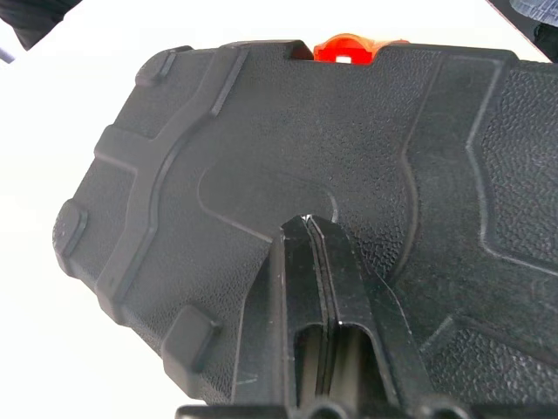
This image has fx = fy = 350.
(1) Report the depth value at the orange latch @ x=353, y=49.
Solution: Approximately 0.148 m
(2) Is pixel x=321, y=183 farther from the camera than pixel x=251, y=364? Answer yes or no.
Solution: Yes
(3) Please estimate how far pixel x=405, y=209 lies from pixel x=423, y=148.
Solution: Approximately 0.020 m
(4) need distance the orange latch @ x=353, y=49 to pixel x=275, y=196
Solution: Approximately 0.077 m
